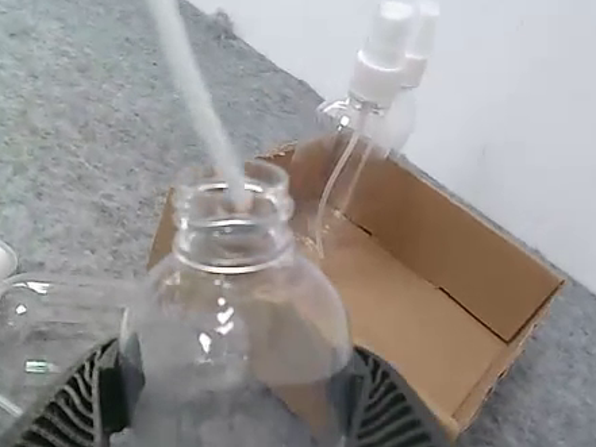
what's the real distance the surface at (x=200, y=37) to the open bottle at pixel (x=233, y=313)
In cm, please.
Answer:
46.8
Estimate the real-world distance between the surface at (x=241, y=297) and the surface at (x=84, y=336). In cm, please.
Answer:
15.8
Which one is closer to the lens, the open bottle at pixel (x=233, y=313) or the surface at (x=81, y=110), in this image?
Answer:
open bottle at pixel (x=233, y=313)
